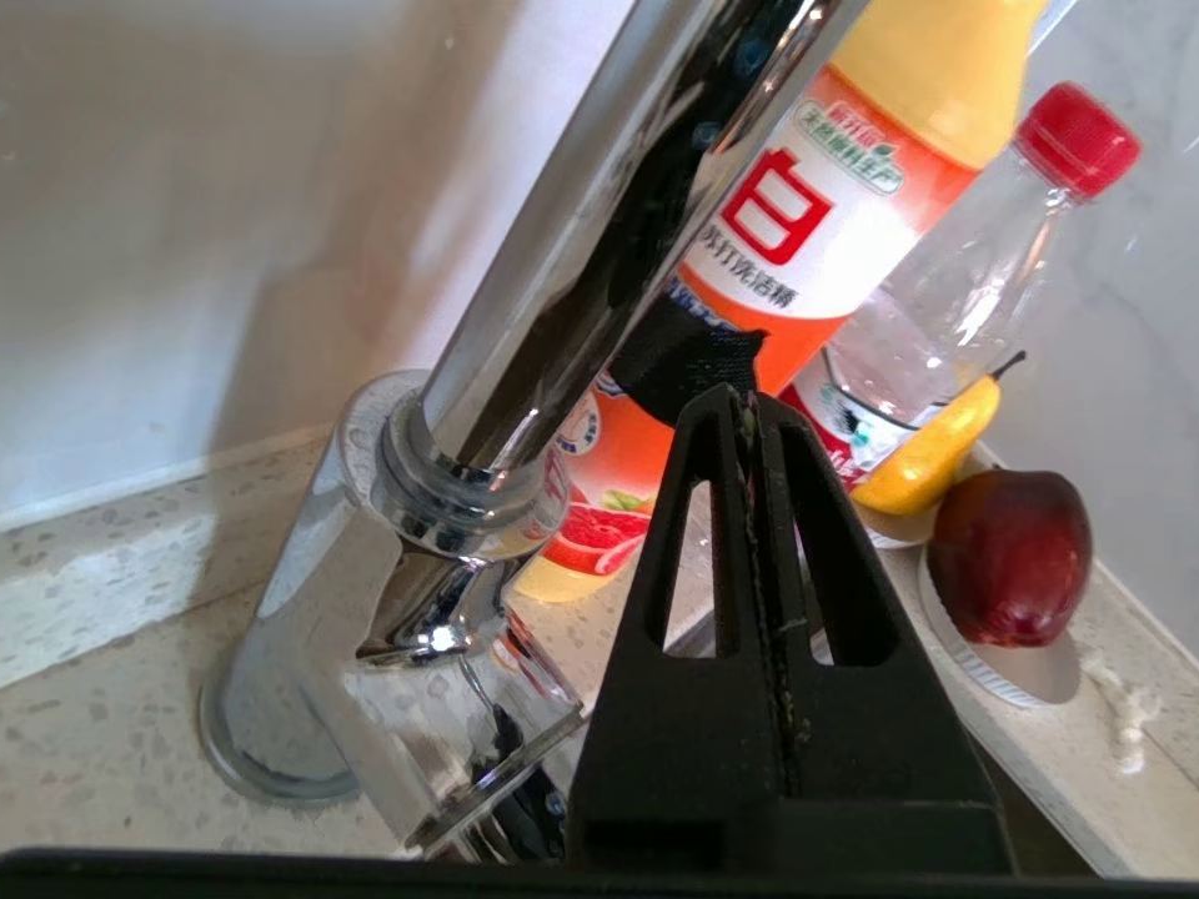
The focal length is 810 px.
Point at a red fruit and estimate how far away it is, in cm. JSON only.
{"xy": [1011, 541], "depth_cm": 36.9}
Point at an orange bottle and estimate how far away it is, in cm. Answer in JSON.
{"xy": [894, 129], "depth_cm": 16.1}
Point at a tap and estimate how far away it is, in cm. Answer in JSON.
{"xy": [390, 691], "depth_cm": 15.0}
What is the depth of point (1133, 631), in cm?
42.3
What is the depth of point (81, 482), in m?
0.16
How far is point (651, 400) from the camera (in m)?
0.21
